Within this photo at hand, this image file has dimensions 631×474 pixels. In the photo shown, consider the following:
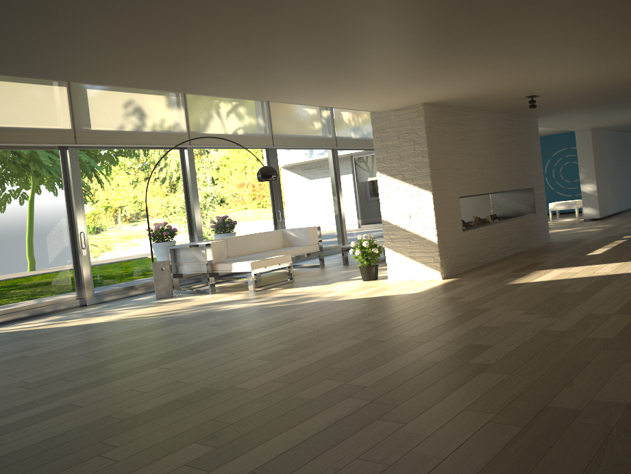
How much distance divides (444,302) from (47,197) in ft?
17.1

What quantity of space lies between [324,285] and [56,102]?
4054 mm

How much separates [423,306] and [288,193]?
608cm

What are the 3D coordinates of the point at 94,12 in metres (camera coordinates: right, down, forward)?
(-1.01, -1.03, 2.76)

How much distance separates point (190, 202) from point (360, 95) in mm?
4340

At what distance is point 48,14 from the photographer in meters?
2.72

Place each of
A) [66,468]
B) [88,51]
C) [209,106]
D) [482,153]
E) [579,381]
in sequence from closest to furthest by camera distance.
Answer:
[66,468]
[579,381]
[88,51]
[482,153]
[209,106]

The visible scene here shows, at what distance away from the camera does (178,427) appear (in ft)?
9.40

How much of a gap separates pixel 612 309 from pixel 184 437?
316 centimetres

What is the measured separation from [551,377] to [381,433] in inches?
39.5

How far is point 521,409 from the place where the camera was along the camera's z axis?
103 inches

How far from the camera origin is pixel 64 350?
5.07 metres

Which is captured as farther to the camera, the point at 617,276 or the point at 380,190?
the point at 380,190

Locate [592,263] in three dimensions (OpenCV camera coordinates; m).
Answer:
(3.05, 0.29, 6.72)

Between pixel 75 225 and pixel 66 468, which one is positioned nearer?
pixel 66 468

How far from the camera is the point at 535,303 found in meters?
4.83

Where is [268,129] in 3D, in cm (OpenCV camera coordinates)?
(-83, -187, 1058)

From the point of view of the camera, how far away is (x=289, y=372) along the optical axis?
3604mm

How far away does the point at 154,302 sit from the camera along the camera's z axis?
760 centimetres

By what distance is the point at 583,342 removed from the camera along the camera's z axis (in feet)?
11.6

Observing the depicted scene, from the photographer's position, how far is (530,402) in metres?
2.68

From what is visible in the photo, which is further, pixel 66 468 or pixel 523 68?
pixel 523 68

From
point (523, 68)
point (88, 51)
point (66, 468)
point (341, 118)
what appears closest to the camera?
point (66, 468)
